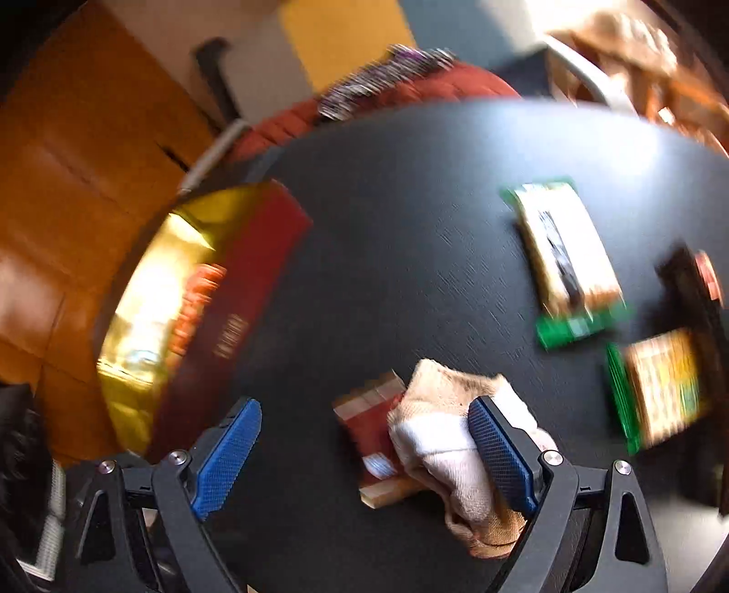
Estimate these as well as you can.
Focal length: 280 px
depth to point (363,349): 198 mm.
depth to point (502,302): 168 mm.
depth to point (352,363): 196 mm.
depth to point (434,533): 116 mm.
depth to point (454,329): 174 mm.
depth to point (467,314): 175 mm.
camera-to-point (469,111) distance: 321 mm.
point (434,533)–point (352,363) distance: 125 mm.
